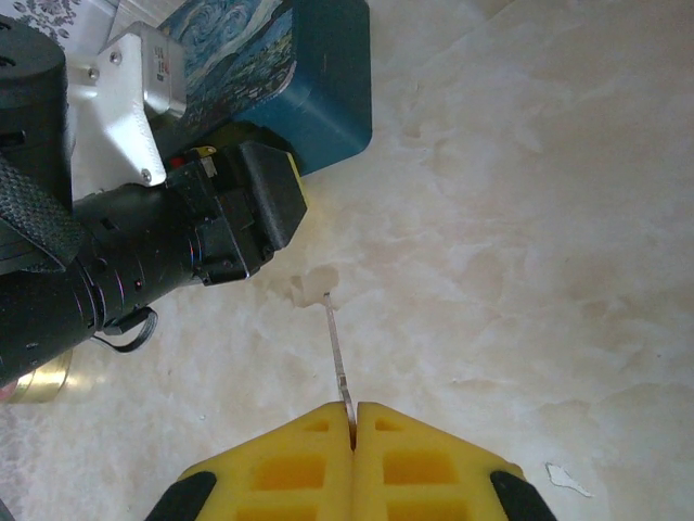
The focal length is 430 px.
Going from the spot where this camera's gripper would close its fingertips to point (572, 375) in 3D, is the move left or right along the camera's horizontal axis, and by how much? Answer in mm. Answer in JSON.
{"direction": "right", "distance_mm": 90}

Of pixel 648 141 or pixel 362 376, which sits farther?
pixel 362 376

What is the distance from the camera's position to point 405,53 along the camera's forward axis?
26.7cm

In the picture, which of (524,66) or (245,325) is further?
(245,325)

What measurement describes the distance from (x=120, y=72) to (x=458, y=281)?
18.6 cm

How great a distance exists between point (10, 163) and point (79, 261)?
0.191 feet

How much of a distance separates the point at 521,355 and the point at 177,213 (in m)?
0.170

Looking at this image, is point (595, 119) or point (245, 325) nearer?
point (595, 119)

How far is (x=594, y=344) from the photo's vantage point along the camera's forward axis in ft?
0.554

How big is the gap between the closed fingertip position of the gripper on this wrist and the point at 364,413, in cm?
1.1

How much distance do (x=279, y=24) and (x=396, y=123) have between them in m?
0.085

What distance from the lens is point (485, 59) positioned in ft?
0.758

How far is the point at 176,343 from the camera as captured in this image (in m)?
0.340

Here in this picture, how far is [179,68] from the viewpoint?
0.218 metres

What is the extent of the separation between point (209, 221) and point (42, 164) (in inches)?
3.52

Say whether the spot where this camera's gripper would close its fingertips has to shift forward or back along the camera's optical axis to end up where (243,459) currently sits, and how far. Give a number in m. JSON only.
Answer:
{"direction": "back", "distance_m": 0.026}

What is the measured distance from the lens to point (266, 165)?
0.229 metres

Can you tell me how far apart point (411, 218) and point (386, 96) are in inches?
3.47

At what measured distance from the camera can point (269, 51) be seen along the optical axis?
8.79 inches

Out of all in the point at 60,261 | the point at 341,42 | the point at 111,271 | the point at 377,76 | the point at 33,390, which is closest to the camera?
the point at 60,261

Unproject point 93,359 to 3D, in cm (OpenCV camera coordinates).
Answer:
(-25.0, 9.3, 41.7)

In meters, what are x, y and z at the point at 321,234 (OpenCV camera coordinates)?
(-0.016, -0.019, 0.273)

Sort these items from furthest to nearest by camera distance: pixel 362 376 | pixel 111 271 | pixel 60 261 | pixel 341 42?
pixel 341 42 → pixel 362 376 → pixel 111 271 → pixel 60 261

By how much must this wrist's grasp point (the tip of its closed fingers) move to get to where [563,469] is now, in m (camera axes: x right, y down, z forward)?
(0.084, 0.044, 0.072)

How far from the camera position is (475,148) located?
0.729 ft

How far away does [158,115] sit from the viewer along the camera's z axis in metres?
0.208

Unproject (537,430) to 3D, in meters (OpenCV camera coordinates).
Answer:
(0.078, 0.068, 0.174)
